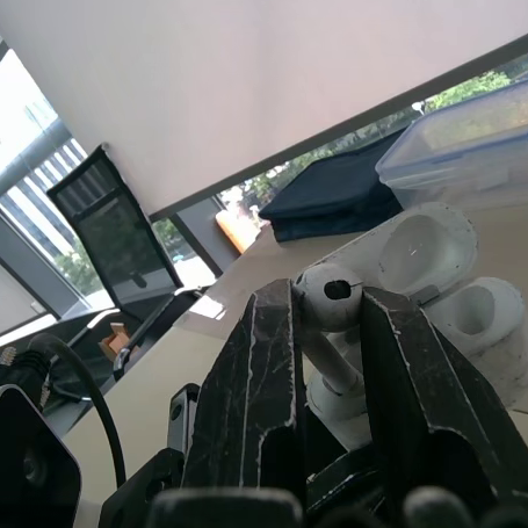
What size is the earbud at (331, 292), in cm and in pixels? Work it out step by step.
True size ≈ 1.6 cm
Edge pixels: (312, 266), (355, 323)
Size in pixels = √((355 - 312)² + (323 - 266)²) = 71 px
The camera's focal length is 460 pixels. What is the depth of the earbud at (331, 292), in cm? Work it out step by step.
Depth = focal length · true size / size in pixels = 460 · 1.6 / 71 = 10.4 cm
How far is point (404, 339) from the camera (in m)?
0.07
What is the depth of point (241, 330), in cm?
7.8
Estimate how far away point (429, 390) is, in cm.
6.3
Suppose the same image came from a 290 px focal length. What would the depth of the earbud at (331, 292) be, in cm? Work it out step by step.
Depth = focal length · true size / size in pixels = 290 · 1.6 / 71 = 6.5 cm
